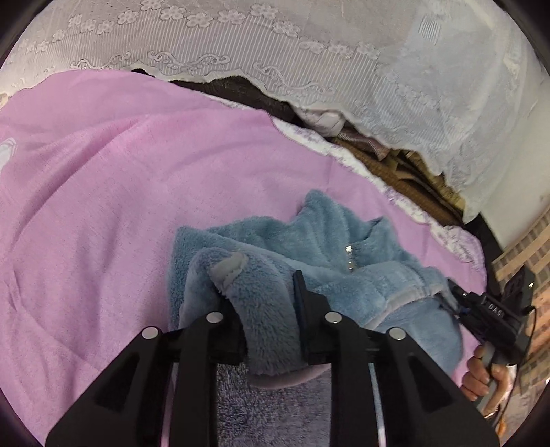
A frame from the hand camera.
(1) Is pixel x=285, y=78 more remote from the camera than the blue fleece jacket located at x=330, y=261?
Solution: Yes
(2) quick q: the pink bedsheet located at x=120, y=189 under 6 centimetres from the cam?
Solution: No
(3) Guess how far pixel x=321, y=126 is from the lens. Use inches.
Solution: 16.5 inches
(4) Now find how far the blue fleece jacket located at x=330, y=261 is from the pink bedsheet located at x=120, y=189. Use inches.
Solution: 7.9 inches
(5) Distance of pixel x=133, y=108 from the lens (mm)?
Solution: 194 millimetres
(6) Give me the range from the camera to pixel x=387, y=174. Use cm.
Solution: 47.1 centimetres
